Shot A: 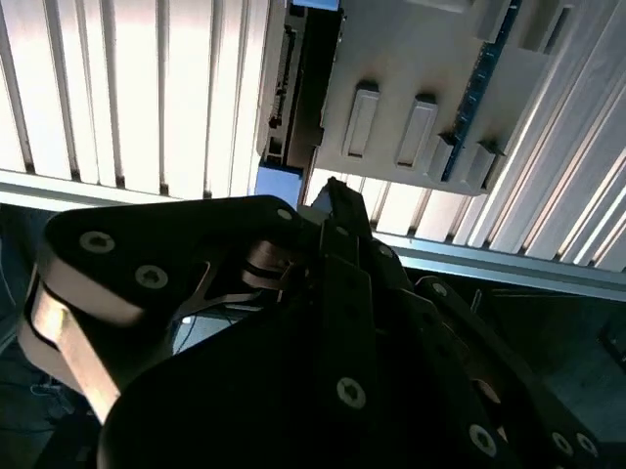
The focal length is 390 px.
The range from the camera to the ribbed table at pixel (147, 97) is 30.9 cm.
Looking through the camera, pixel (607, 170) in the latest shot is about 34.1 cm away.
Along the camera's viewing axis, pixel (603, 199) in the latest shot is 35.8 cm out.
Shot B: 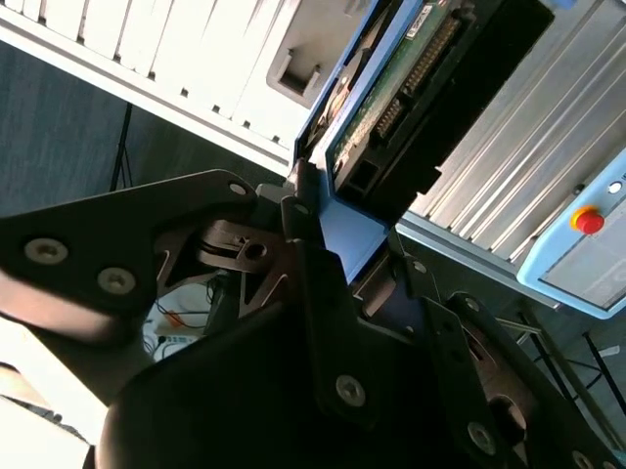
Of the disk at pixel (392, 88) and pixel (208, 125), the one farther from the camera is pixel (208, 125).
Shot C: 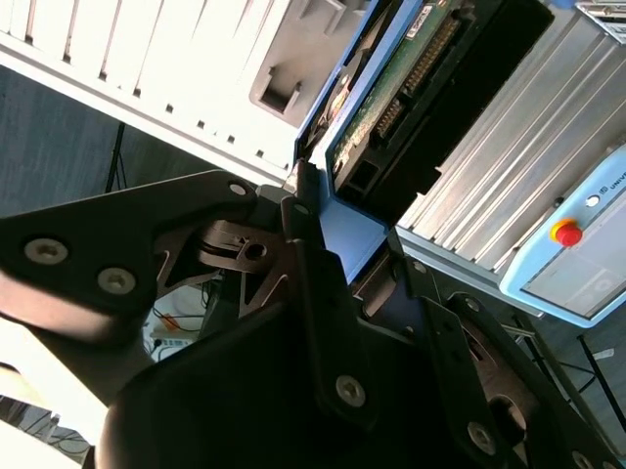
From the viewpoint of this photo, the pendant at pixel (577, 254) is 54.0 cm away.
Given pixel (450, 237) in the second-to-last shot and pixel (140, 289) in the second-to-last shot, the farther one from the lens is pixel (450, 237) in the second-to-last shot.
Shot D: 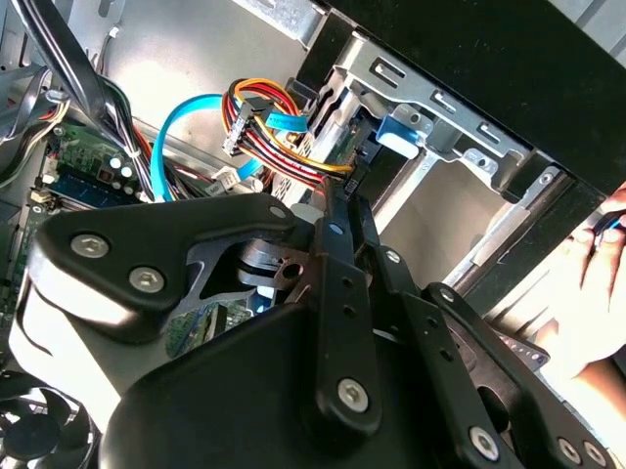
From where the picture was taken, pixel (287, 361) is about 7.3 cm away.
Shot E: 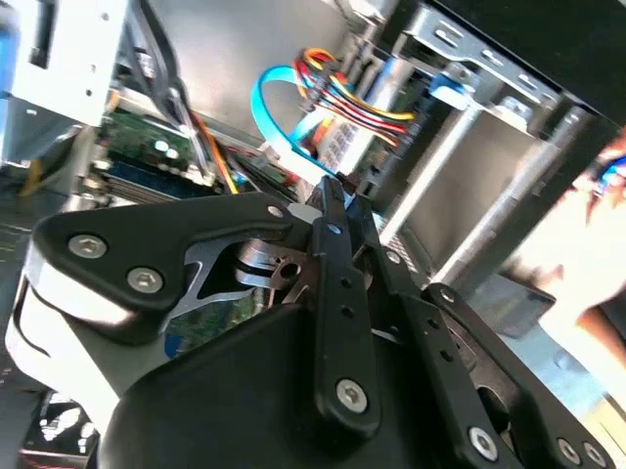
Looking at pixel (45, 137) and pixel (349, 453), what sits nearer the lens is pixel (349, 453).
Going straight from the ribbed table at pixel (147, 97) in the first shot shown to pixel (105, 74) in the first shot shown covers 3.4 cm.
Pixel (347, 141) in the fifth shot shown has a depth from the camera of 21.9 cm.
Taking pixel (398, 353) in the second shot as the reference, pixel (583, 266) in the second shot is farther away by 46.5 cm.
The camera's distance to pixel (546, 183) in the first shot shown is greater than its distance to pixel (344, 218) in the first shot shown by 21.1 cm.
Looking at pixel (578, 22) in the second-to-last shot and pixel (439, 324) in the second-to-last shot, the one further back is pixel (578, 22) in the second-to-last shot.
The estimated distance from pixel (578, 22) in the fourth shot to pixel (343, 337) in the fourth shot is 32.1 cm.
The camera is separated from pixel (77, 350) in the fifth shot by 6.7 cm.
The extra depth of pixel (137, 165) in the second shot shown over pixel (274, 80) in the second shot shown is 86.7 cm.
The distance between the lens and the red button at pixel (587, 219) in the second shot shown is 48.6 cm.
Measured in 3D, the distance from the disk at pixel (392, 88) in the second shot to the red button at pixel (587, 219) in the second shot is 49.0 cm.
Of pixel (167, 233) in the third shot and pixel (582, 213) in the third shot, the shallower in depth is pixel (167, 233) in the third shot.
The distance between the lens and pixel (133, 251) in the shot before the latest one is 7.5 cm.
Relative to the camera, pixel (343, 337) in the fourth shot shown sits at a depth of 7.5 cm.
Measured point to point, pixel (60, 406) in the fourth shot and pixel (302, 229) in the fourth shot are 33.2 cm apart.
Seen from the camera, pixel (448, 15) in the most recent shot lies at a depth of 15.0 cm.
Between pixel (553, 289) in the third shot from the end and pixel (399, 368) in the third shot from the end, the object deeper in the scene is pixel (553, 289) in the third shot from the end.
